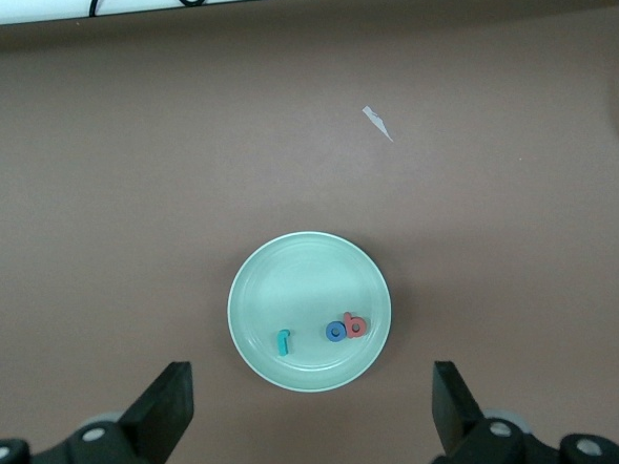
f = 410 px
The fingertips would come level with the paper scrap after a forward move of 35.4 cm.
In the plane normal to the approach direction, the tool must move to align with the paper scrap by 5.3 cm right and 15.3 cm up.
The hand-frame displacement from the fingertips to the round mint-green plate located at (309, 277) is 2.8 cm left, 4.5 cm down and 34.5 cm forward.
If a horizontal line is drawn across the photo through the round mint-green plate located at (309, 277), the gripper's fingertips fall below it.
